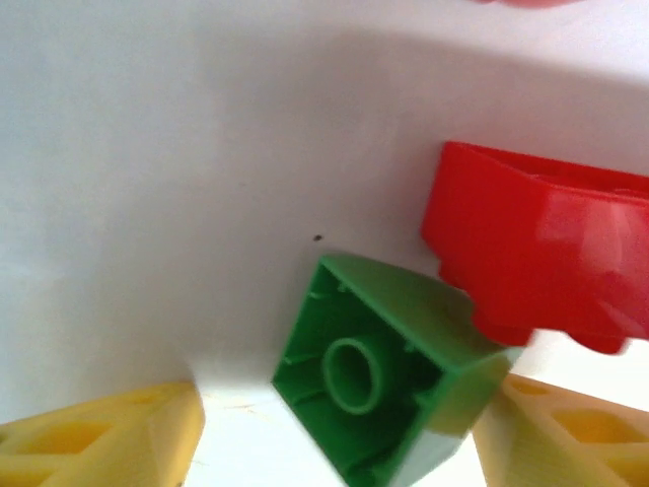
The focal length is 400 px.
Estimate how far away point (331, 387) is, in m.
0.065
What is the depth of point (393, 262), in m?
0.081
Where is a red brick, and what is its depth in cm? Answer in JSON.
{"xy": [537, 244], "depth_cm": 4.8}
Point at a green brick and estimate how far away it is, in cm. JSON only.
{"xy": [389, 391], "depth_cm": 6.1}
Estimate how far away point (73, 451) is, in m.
0.069
